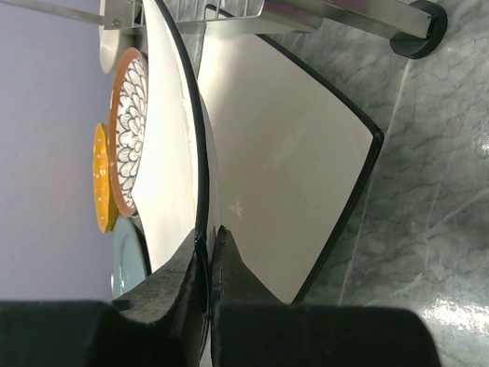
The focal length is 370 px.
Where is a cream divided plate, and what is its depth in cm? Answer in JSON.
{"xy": [298, 149], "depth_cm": 22.3}
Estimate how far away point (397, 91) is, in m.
0.175
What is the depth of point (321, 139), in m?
0.199
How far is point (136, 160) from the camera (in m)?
0.515
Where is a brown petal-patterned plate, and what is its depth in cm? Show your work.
Location: (130, 84)
Opposite edges: (121, 213), (132, 48)
Span in pixels = sqrt((132 - 121)**2 + (213 - 48)**2) = 165 px
Actual span ~ 20.6 cm
Distance = focal length * actual span / span in pixels = 370 * 20.6 / 165 = 46.2 cm
